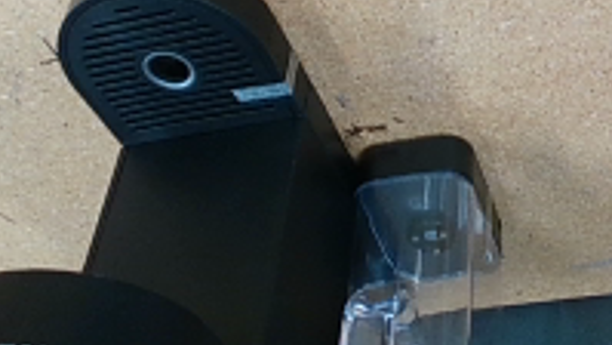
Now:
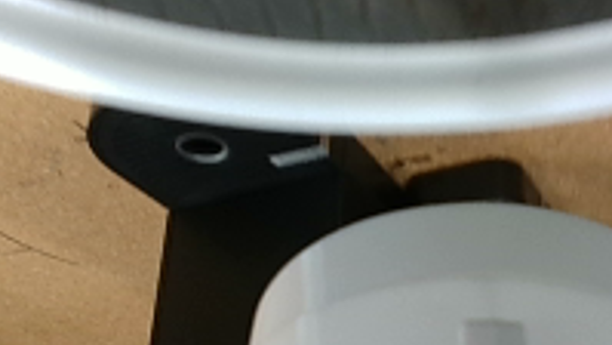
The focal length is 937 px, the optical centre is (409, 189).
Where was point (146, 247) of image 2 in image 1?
[88, 207]
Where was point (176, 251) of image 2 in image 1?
[125, 179]
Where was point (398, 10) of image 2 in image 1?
out of view
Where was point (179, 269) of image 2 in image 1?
[126, 195]
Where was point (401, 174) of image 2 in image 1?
[356, 144]
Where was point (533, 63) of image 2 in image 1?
out of view
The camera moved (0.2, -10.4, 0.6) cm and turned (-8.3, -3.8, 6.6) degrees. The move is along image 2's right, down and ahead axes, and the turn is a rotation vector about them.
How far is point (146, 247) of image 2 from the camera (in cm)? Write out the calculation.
Same point in image 1: (88, 207)
Lens distortion: small
With the camera's turn undone = (88, 207) rotated by (8.3, 3.8, -6.6) degrees = (151, 105)
Shift in y = 105 - 247 = -142 px
Pixels from centre = 105 - 189 = -84 px
Depth = (focal length * move down - pixels from centre * move ahead) / shift = (937 * (-10.4) - (-84) * 0.6) / (-142) = (-9744.8 - (-50.4)) / (-142) = -9694.4 / (-142) = 68.3 cm
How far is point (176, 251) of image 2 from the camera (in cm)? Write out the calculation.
Same point in image 1: (125, 179)
Lens distortion: small
With the camera's turn undone = (125, 179) rotated by (8.3, 3.8, -6.6) degrees = (182, 73)
Shift in y = 73 - 251 = -178 px
Pixels from centre = 73 - 189 = -116 px
Depth = (focal length * move down - pixels from centre * move ahead) / shift = (937 * (-10.4) - (-116) * 0.6) / (-178) = (-9744.8 - (-69.6)) / (-178) = -9675.2 / (-178) = 54.4 cm
